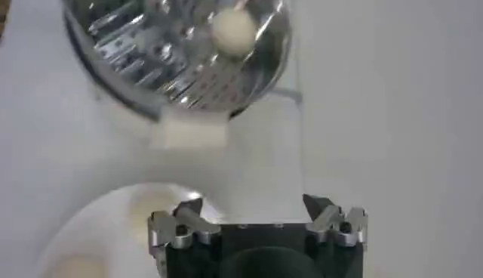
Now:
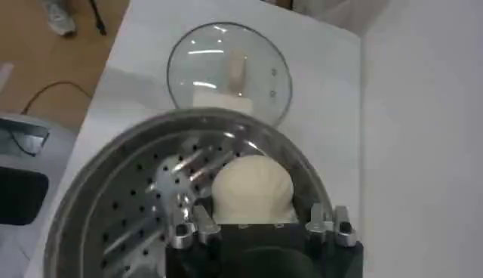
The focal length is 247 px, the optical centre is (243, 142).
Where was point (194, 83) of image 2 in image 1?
out of view
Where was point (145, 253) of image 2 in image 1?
[132, 36]
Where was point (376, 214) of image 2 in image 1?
[309, 66]
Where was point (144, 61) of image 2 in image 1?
out of view
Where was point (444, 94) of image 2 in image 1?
out of view
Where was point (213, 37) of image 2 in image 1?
out of view
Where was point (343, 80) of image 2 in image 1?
out of view
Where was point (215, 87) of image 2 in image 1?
out of view
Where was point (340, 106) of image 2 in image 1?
out of view
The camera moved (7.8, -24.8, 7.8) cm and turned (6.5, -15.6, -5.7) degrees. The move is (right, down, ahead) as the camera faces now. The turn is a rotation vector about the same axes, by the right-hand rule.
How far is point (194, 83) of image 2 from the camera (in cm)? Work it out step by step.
Match in image 1: out of view, so can't triangulate
Estimated depth ≈ 54.2 cm
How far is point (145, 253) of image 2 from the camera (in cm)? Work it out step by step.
Match in image 1: (132, 36)
Lens distortion: small
With the camera's turn undone = (132, 36) rotated by (-6.5, 15.6, 5.7) degrees = (217, 68)
Disparity in y = 68 - 253 = -185 px
Pixels from centre = 68 - 142 = -74 px
Depth = (focal length * move down - pixels from centre * move ahead) / disparity = (247 * (-24.8) - (-74) * 7.8) / (-185) = (-6125.6 - (-577.2)) / (-185) = -5548.4 / (-185) = 30.0 cm
